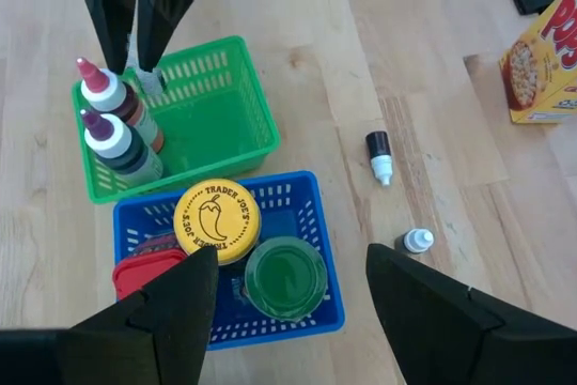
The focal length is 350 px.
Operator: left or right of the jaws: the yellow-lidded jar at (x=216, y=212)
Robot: left
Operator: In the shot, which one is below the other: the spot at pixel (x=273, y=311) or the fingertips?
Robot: the spot at pixel (x=273, y=311)
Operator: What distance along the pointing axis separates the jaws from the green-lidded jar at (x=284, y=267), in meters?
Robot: 0.065
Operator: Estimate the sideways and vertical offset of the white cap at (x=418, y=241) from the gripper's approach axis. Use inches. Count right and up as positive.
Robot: +4.2, -2.4
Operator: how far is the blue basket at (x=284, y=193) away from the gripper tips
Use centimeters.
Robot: 16.6
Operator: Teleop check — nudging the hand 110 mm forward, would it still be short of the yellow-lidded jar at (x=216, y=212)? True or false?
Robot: false
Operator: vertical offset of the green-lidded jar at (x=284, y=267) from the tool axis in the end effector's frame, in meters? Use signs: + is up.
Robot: -0.044
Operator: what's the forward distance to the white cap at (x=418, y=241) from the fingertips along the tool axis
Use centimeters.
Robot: 13.1
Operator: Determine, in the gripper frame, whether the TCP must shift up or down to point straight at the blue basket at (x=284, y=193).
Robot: down
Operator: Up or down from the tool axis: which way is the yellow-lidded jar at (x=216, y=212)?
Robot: down
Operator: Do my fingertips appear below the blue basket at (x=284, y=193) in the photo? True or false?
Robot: true
